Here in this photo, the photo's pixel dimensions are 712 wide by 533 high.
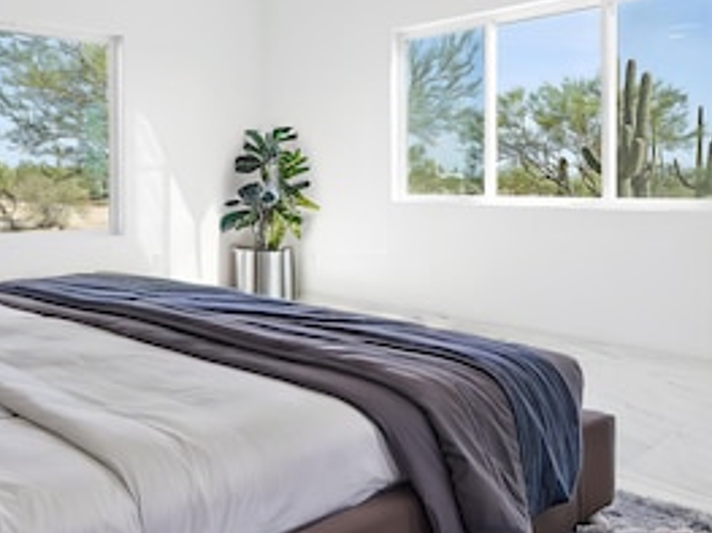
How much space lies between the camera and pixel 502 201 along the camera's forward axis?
5332mm

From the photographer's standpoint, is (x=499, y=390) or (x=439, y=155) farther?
(x=439, y=155)

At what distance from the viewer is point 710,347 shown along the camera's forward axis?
15.2 ft

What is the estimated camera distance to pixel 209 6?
5.79 meters

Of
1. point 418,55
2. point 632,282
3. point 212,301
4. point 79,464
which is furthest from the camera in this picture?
point 418,55

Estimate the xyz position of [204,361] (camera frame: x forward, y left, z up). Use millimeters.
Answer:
(2043, 420, -254)

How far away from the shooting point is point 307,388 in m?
1.86

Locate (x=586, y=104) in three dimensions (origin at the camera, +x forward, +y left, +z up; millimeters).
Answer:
(5079, -1354, 1035)

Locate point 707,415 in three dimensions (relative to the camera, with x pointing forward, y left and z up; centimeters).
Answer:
(379, -142, -60)

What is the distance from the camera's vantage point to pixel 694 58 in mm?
4650

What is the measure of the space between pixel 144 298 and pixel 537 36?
141 inches

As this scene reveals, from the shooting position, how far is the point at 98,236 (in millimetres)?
5145

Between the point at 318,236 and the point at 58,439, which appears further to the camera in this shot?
the point at 318,236

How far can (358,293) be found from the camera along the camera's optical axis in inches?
236

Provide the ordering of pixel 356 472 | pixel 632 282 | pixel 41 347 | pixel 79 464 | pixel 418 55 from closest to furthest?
pixel 79 464 → pixel 356 472 → pixel 41 347 → pixel 632 282 → pixel 418 55

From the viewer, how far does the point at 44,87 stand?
15.8 ft

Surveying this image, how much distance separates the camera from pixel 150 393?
1737 mm

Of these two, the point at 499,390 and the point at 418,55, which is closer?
the point at 499,390

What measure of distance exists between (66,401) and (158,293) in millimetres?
1251

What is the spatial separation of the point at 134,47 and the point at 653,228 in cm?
352

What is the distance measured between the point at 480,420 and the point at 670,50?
3.49 meters

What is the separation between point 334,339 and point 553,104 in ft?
11.4

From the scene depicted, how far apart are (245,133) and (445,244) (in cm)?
189
